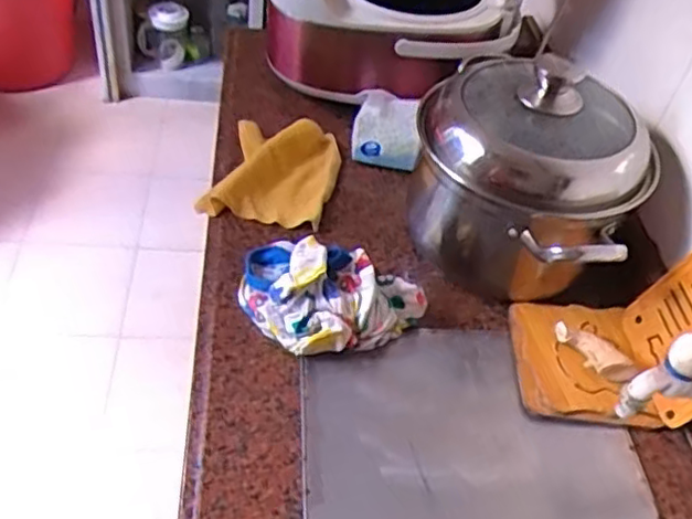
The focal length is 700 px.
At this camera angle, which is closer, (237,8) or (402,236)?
(402,236)

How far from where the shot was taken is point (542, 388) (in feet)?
2.286

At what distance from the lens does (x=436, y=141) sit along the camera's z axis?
751mm

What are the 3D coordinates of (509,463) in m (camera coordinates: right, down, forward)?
(0.148, 0.185, 0.647)

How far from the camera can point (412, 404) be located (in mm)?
680

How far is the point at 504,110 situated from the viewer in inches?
26.92

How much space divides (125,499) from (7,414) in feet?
1.166

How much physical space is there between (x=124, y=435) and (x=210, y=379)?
1044 millimetres

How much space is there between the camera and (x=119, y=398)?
1620 millimetres

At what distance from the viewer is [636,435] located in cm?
67.7

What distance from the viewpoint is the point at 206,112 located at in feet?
6.850

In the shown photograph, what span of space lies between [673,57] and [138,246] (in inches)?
53.27

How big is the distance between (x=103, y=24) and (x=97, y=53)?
16.9 centimetres

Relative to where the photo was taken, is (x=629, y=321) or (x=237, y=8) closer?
(x=629, y=321)

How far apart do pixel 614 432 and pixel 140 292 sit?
1.350m

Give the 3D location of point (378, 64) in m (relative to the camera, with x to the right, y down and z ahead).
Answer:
(0.043, -0.261, 0.943)

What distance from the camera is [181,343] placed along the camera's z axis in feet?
5.335

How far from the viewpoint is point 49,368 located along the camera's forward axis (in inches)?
64.40

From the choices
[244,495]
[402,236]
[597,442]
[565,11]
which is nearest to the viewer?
[244,495]

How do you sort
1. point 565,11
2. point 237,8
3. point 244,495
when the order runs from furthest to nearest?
1. point 237,8
2. point 565,11
3. point 244,495

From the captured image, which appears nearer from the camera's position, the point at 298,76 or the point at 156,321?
the point at 298,76

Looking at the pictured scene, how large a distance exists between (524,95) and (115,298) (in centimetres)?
123.2

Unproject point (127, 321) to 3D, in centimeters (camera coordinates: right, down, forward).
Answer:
(-51.8, 14.8, 164.6)
